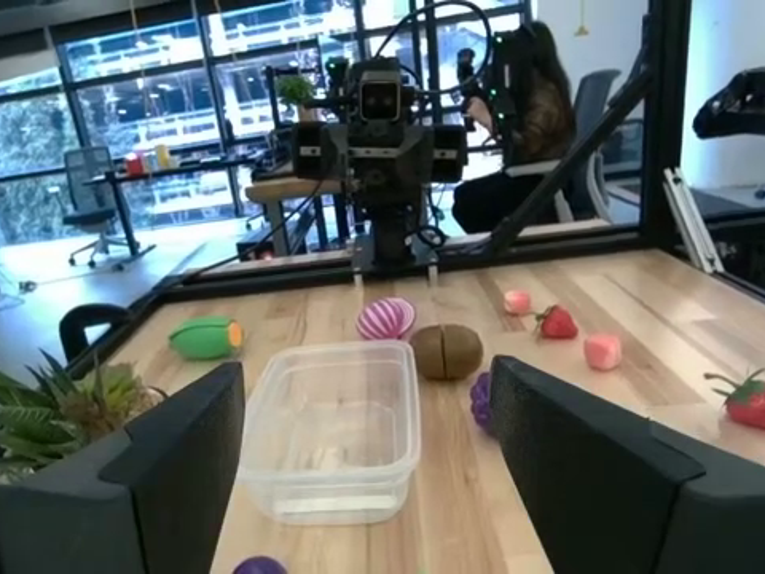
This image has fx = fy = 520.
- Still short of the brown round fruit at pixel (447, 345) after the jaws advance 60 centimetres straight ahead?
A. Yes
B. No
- B. No
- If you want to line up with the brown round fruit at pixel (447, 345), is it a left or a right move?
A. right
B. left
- A. right
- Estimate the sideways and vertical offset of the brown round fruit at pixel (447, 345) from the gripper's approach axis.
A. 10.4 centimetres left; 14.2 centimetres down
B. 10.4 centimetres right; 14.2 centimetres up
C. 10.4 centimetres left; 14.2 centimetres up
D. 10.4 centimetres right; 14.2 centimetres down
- D. 10.4 centimetres right; 14.2 centimetres down
